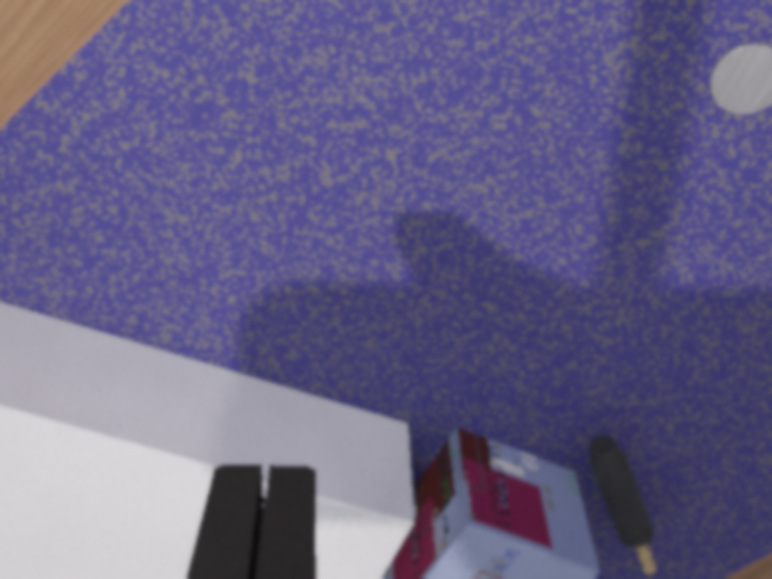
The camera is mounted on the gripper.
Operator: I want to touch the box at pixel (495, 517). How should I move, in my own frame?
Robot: right 0.050 meters; down 0.109 meters; forward 0.087 meters
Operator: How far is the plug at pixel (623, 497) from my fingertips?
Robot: 0.186 meters
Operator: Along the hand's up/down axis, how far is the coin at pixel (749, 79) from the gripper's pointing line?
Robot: up 0.007 meters
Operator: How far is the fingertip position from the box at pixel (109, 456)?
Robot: 0.124 meters
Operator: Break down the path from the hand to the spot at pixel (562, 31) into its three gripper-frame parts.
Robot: right 0.060 meters; up 0.018 meters; forward 0.121 meters
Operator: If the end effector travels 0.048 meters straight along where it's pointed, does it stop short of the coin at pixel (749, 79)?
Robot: yes
